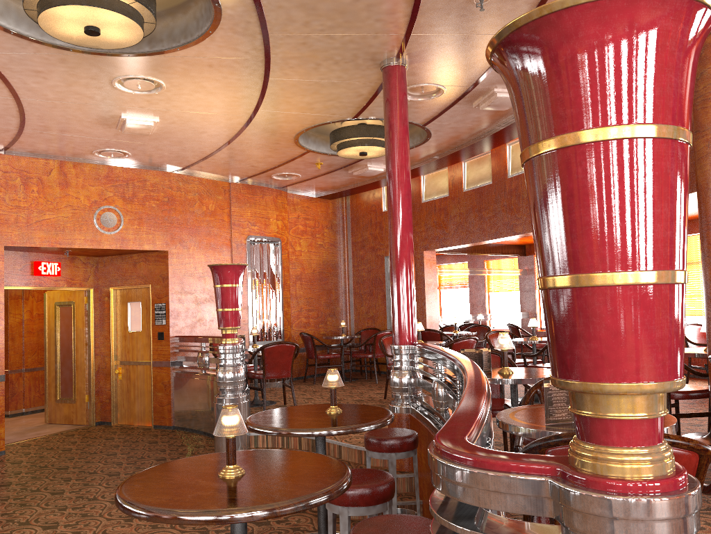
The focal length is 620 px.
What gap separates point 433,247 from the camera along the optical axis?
32.2ft

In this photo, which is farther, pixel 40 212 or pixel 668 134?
pixel 40 212

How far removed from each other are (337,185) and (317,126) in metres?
3.38

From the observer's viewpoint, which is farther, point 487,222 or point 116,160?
point 487,222

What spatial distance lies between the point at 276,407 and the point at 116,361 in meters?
2.97

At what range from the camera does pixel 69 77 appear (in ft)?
17.2

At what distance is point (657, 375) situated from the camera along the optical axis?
0.97m

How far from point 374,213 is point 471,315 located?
2484 mm

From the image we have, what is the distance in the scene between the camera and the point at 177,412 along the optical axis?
27.5ft

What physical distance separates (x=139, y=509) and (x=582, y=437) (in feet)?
4.78

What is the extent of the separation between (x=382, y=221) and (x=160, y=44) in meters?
6.44

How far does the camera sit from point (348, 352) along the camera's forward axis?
10310 mm

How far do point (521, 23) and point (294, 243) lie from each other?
9.56 m

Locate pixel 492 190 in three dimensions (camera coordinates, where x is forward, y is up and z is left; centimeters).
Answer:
(862, 118, -192)

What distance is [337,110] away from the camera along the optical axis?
6.35 metres

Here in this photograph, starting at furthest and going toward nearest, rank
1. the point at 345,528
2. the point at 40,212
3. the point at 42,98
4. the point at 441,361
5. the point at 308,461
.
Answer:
the point at 40,212
the point at 42,98
the point at 441,361
the point at 345,528
the point at 308,461

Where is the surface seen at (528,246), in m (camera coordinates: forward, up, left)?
(11.66, 0.55, -3.28)

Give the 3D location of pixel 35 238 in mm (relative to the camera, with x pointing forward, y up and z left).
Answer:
(7553, 450, 3923)

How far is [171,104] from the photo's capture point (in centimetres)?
601

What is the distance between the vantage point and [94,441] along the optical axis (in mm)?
7764

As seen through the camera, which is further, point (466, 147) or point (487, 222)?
point (487, 222)

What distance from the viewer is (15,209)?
7443mm

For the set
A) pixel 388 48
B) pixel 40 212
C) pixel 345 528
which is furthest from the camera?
pixel 40 212
